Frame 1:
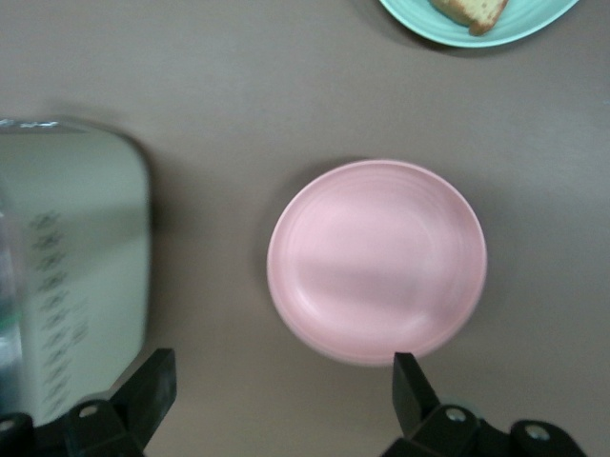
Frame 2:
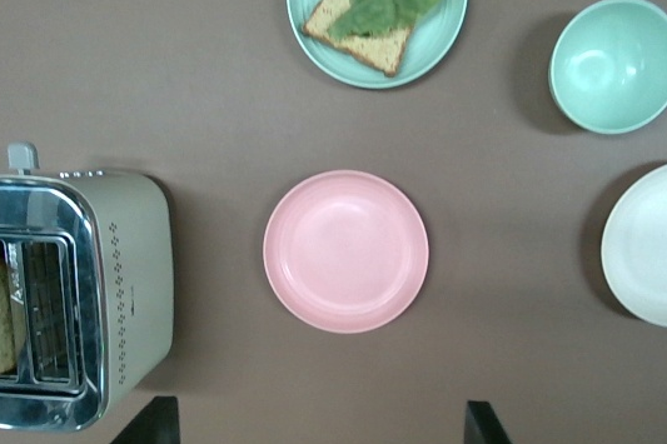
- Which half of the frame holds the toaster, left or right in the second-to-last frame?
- left
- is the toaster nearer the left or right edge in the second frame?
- left
